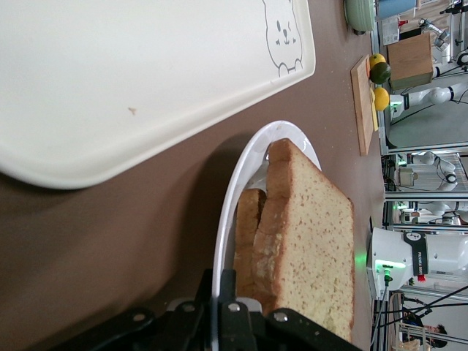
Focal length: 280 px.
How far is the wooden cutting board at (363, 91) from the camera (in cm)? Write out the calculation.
Real size: about 24.4 cm
Endpoints: (360, 59), (369, 143)
Size in pixels = sqrt((369 - 360)^2 + (143 - 59)^2) = 84 px
Depth = focal length * real size / size in pixels = 280 * 24.4 / 84 = 81.3 cm
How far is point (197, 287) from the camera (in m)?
0.17
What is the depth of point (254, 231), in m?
0.19
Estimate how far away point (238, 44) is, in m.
0.22
